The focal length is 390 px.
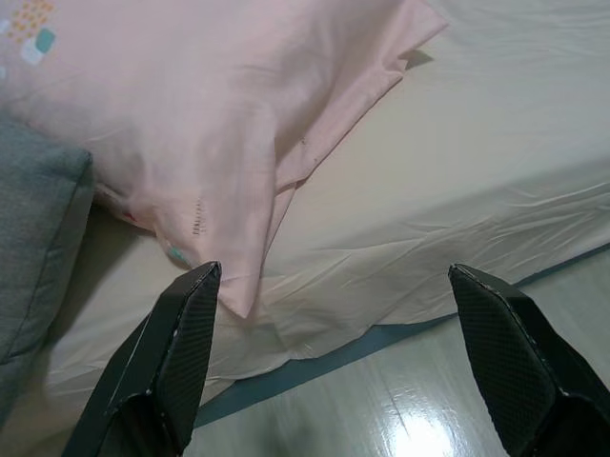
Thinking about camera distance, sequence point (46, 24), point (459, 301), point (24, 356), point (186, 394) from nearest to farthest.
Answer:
point (186, 394) < point (459, 301) < point (24, 356) < point (46, 24)

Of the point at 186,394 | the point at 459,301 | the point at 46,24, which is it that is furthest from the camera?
the point at 46,24

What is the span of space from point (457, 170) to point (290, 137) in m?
0.177

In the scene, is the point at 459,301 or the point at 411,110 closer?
the point at 459,301

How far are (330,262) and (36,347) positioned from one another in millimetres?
256

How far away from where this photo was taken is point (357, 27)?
403 mm

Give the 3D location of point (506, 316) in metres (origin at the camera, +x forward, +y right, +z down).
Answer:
(0.083, 0.043, 0.020)

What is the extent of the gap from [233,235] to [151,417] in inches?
9.60

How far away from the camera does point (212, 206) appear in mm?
303

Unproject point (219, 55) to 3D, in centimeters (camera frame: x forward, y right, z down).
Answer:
(32.7, -7.2, -14.1)

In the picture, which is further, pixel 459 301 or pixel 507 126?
pixel 507 126

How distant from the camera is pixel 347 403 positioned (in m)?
0.676

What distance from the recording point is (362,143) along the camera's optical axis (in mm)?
417

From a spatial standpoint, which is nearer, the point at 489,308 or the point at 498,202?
the point at 489,308

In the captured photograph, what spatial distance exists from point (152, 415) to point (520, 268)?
20.62 inches

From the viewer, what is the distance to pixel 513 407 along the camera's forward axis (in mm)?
80

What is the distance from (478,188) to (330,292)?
0.182m

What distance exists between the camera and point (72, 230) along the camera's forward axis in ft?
0.925

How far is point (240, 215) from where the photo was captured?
0.313 m

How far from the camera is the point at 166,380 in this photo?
0.071m

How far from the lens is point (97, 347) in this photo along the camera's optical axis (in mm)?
354

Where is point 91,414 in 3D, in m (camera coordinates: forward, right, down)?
(0.063, -0.035, 0.032)

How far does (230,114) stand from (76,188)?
12.6 cm
